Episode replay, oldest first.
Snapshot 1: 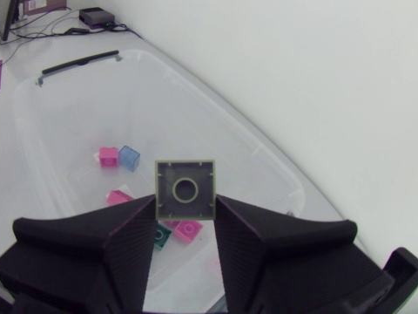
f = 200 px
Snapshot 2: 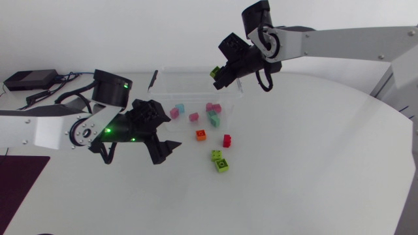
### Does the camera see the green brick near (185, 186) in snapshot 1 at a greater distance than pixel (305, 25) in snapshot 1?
No.

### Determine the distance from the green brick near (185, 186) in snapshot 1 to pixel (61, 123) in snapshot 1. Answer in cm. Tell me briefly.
The distance is about 22.2 cm.

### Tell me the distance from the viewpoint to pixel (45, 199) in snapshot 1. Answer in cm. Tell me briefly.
Maybe 22.9 cm.

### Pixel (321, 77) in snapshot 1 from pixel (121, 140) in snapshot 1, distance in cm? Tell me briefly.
Somewhere around 42.6 cm.

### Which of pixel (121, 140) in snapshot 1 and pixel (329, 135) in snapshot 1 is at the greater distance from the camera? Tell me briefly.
Pixel (329, 135) in snapshot 1 lies farther out.

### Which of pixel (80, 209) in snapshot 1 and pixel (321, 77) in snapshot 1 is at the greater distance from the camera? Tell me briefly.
Pixel (321, 77) in snapshot 1 is more distant.

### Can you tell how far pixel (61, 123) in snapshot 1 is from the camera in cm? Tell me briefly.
21.0 cm.

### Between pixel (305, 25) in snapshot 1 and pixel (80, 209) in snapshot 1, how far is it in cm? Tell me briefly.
~54.3 cm

